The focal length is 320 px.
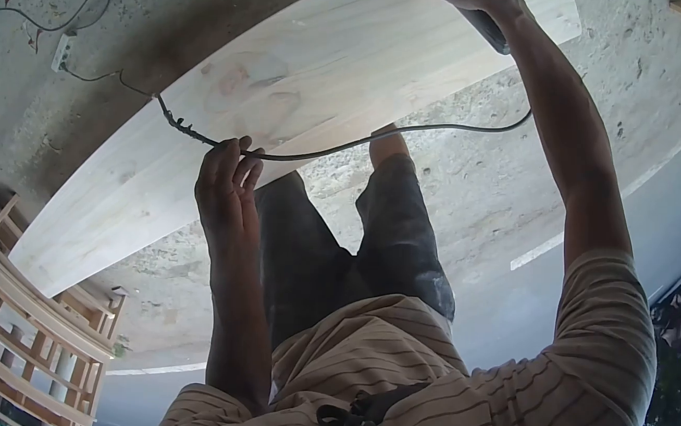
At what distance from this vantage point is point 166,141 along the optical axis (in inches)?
24.57

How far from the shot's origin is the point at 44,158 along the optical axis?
102.4 centimetres

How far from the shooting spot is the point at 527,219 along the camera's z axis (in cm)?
156.6

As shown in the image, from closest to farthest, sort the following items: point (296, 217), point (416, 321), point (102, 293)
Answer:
point (416, 321)
point (296, 217)
point (102, 293)

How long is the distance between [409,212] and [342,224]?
33.20 inches

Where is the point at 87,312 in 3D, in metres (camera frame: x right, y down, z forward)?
(-1.998, 0.885, 1.890)

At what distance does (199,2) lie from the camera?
770mm

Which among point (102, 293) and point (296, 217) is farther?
point (102, 293)

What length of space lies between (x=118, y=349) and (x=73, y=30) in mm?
2881

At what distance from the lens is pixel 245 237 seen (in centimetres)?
36.5

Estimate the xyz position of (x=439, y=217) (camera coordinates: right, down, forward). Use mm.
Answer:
(473, 27, 1492)

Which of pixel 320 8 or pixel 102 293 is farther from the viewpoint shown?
pixel 102 293

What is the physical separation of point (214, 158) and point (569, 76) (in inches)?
16.81

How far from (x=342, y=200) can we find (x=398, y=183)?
2.339ft

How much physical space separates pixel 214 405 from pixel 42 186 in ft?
5.587

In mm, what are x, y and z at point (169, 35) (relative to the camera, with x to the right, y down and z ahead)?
(-567, -569, 822)

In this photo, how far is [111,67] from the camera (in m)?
0.840

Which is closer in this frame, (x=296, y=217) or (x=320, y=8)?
(x=320, y=8)

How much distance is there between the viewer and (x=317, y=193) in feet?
4.292

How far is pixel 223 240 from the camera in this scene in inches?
13.77

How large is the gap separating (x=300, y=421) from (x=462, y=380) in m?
0.138

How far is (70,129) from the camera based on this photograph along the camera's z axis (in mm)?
962

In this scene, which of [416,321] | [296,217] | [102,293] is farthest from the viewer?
[102,293]
